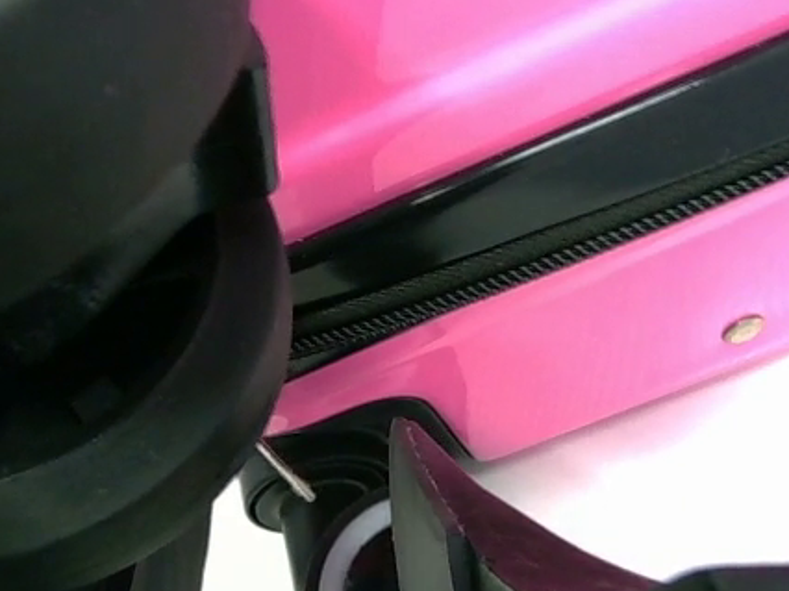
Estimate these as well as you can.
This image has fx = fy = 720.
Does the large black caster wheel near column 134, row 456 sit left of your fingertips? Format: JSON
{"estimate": true}
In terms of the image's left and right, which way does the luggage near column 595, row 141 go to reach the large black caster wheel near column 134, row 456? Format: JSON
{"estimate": "left"}
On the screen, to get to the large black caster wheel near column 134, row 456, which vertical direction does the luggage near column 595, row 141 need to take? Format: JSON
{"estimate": "down"}
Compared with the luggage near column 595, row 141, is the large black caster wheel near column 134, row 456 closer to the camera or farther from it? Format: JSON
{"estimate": "closer"}
